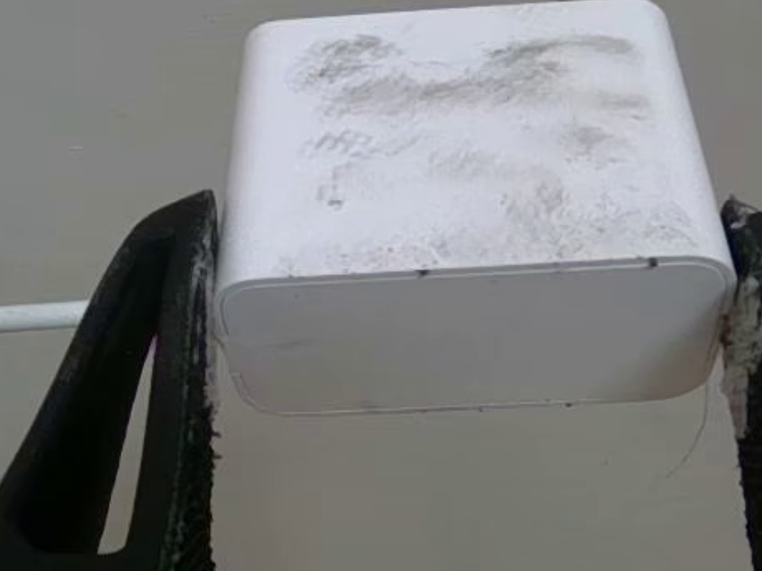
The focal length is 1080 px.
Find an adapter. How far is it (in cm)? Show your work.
Pixel: (466, 202)
Edge pixels: (222, 219), (712, 196)
Span in the image = √((712 − 222)² + (219 − 196)²) = 491 px
True span ≈ 5.5 cm
Depth = focal length × true span ÷ span in the image = 1080 × 5.5 ÷ 491 = 12.1 cm
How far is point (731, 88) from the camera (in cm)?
26.6
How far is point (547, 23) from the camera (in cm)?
13.8
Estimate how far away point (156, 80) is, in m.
0.264
